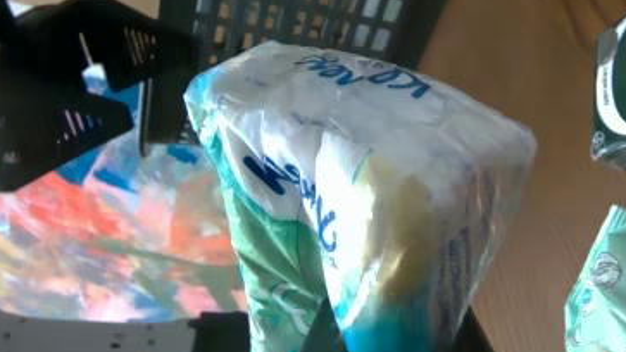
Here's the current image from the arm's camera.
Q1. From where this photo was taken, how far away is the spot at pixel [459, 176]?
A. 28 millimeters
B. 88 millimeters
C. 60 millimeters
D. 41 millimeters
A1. C

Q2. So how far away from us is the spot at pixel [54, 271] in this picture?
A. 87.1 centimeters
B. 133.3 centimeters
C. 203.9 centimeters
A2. B

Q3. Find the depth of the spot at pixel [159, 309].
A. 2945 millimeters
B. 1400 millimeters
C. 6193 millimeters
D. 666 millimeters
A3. B

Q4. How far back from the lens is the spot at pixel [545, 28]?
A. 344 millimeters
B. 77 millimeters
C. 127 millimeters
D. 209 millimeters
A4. A

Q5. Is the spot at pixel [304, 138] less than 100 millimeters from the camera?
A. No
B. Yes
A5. B

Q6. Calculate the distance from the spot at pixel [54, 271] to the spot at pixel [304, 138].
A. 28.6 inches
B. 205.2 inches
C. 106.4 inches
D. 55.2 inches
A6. D

